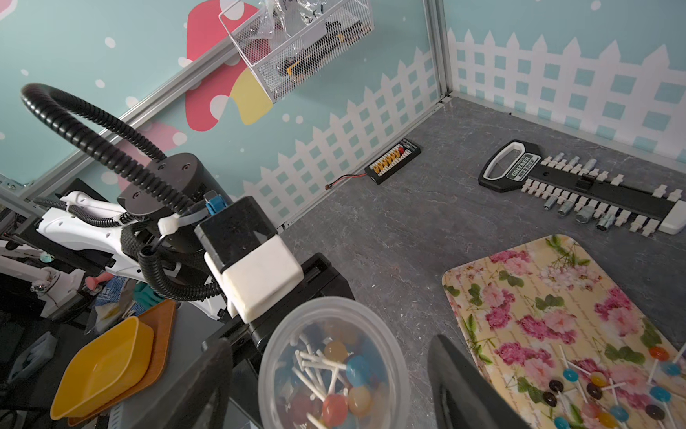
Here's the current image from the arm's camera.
<question>Straight-line distance, the point at x=341, y=322 to the point at x=15, y=135?
[A] 29.1 inches [B] 17.9 inches</question>
<answer>A</answer>
<question>Judge whether the point at x=151, y=48 lies more than 50 inches away from the camera.
[A] No [B] Yes</question>
<answer>A</answer>
<question>How far does the point at x=43, y=164 lie from the point of view of this shot?
[A] 28.3 inches [B] 13.8 inches [C] 9.6 inches [D] 19.7 inches</question>
<answer>D</answer>
<question>I want to know how far the point at x=511, y=134 is from the camera.
[A] 17.3 inches [B] 25.2 inches</question>
<answer>B</answer>
<question>Camera distance of the point at x=15, y=135?
[A] 51.7 inches [B] 87.2 inches [C] 18.2 inches [D] 30.6 inches</question>
<answer>C</answer>
<question>Nearer to camera: the point at x=74, y=242, or the point at x=341, y=322?
[A] the point at x=341, y=322 [B] the point at x=74, y=242</question>
<answer>A</answer>
<question>Find the distance between the point at x=511, y=134 and the point at x=74, y=242.
[A] 50.9 inches [B] 121.8 inches [C] 78.7 inches [D] 32.9 inches</question>
<answer>D</answer>
<question>The point at x=43, y=164 from the point at x=151, y=48, distance?
[A] 12.5 inches [B] 6.3 inches [C] 24.9 inches</question>
<answer>A</answer>
